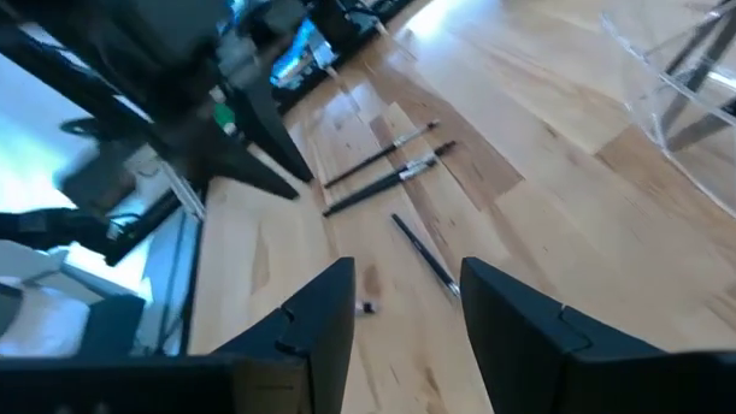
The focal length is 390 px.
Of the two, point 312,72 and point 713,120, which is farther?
point 312,72

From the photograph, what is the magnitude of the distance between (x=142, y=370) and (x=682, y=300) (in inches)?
9.67

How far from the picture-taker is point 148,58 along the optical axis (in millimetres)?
211

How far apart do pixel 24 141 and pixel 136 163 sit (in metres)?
3.302

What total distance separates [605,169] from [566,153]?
33 mm

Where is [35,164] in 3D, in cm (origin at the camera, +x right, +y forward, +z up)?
(-225.9, 268.1, 29.1)

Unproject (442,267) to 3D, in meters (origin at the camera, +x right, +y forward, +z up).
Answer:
(0.058, 0.302, -0.047)

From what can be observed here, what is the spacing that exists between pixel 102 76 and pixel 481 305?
0.231 metres

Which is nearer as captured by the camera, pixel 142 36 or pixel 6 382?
pixel 6 382

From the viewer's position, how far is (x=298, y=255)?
1.408 feet

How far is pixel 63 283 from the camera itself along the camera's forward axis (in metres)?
1.515

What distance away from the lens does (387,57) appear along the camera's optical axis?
1.867 ft

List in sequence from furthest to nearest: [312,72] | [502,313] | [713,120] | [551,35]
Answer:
[312,72]
[551,35]
[713,120]
[502,313]

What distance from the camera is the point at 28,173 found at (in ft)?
8.684

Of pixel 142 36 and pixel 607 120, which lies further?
pixel 607 120

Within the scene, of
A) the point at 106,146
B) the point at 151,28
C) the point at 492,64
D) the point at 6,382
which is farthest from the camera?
the point at 492,64

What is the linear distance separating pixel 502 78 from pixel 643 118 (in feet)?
0.481

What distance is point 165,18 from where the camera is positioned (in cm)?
17.8

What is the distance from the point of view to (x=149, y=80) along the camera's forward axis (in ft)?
0.699

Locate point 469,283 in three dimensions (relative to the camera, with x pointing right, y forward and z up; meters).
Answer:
(0.026, 0.098, -0.019)

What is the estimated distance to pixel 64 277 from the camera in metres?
1.526

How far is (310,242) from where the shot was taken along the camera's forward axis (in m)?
0.429

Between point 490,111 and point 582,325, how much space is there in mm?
329
